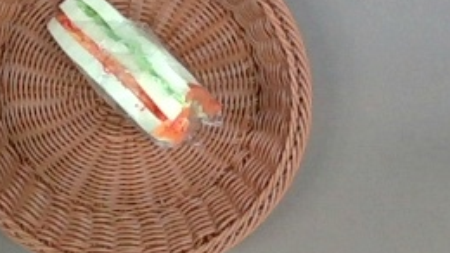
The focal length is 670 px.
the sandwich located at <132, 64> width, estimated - 2.1 in
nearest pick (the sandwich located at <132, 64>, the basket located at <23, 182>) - the sandwich
